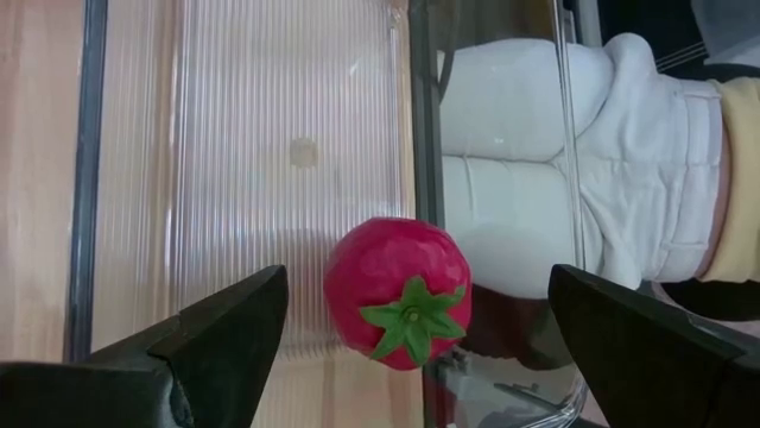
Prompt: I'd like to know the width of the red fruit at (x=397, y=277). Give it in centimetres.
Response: About 5.8 cm

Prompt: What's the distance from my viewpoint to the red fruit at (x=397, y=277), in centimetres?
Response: About 14.2 cm

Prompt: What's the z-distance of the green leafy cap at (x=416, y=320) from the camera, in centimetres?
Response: About 14.5 cm

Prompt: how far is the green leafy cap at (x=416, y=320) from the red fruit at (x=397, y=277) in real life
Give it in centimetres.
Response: About 1.8 cm

